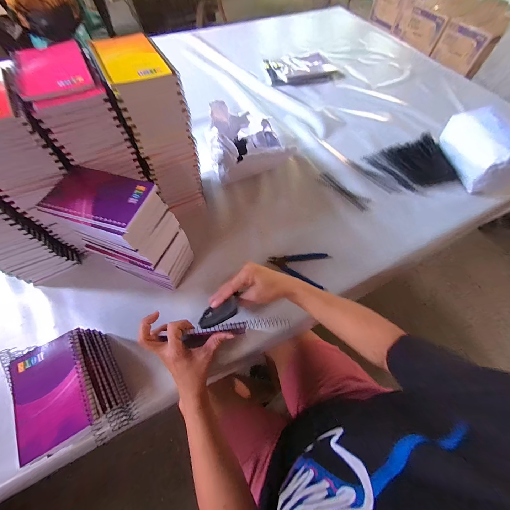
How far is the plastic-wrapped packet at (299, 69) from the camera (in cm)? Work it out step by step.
Edge pixels: (269, 77), (338, 68)
True size across the line of sight ≈ 26.1 cm
Size in the image = √((338 − 269)² + (77 − 68)²) = 70 px
Focal length ≈ 230 px
Depth = focal length × true size / size in the image = 230 × 26.1 / 70 = 85.8 cm
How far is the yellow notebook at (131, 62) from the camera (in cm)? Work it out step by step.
Edge pixels: (89, 44), (172, 74)
True size across the line of sight ≈ 12.5 cm
Size in the image = √((172 − 89)² + (74 − 44)²) = 88 px
Depth = focal length × true size / size in the image = 230 × 12.5 / 88 = 32.7 cm
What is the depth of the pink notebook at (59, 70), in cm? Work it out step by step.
Edge pixels: (15, 79), (87, 63)
True size across the line of sight ≈ 9.8 cm
Size in the image = √((87 − 15)² + (79 − 63)²) = 74 px
Depth = focal length × true size / size in the image = 230 × 9.8 / 74 = 30.5 cm
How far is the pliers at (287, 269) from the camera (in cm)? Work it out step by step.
Edge pixels: (268, 258), (324, 289)
True size across the line of sight ≈ 13.5 cm
Size in the image = √((324 − 268)² + (289 − 258)²) = 64 px
Depth = focal length × true size / size in the image = 230 × 13.5 / 64 = 48.5 cm
